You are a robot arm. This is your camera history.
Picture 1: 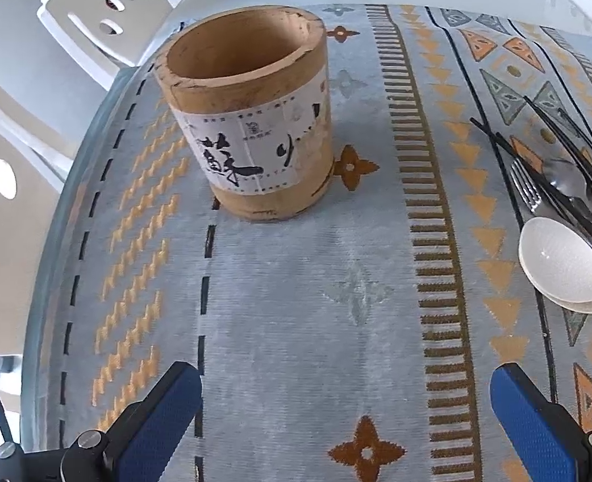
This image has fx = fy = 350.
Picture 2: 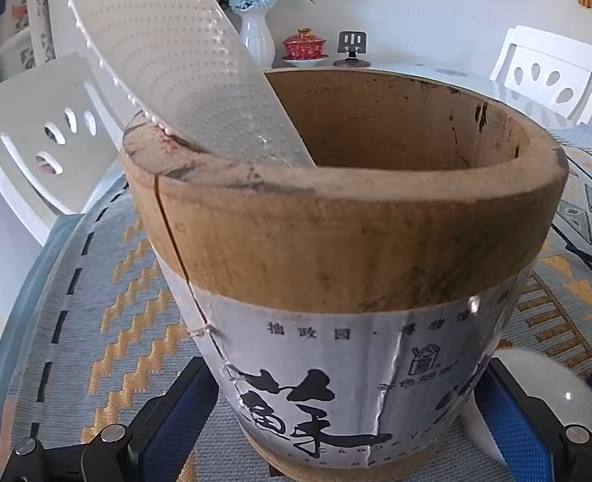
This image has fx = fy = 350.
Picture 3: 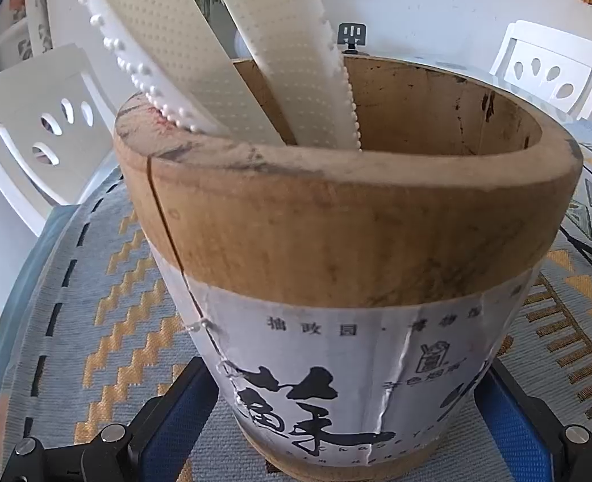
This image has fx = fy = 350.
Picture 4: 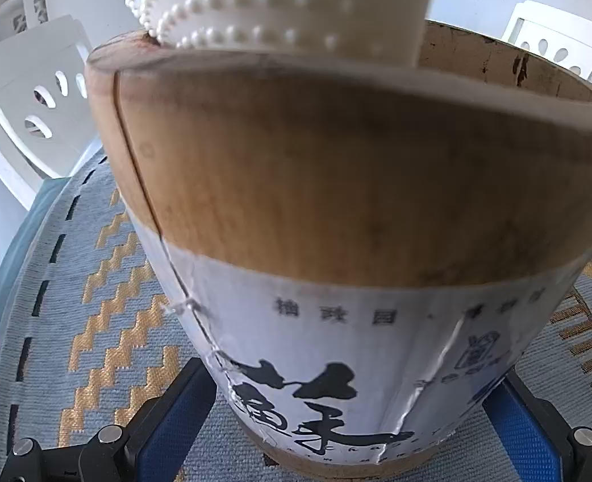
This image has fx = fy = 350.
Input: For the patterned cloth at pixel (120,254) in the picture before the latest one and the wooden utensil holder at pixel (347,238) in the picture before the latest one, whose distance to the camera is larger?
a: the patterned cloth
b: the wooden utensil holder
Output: a
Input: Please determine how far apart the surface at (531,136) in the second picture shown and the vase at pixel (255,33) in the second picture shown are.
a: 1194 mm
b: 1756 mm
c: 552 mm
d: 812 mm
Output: d
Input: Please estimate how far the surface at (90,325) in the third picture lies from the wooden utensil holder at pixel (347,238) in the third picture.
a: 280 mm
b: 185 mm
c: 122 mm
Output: b
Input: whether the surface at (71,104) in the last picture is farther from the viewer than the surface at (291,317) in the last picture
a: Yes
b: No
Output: a
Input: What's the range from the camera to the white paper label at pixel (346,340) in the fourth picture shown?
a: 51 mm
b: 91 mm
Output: a
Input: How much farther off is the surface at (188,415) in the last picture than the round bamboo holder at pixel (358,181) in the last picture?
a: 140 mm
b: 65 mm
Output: b
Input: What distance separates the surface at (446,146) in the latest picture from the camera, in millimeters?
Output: 28 mm
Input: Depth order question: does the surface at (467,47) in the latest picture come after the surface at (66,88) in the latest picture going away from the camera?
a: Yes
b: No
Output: b
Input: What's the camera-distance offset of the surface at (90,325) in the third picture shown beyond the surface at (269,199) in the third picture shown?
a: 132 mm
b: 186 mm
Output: a
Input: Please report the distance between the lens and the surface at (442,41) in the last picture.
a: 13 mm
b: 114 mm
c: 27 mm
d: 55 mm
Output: b
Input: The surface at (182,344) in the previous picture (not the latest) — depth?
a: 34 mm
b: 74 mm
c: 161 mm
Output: c
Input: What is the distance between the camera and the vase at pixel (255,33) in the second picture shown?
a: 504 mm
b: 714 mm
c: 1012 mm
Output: b
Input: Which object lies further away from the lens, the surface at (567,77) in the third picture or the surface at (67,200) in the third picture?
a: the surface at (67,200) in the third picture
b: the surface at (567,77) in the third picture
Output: b
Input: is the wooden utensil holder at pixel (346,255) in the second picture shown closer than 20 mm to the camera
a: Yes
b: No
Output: b
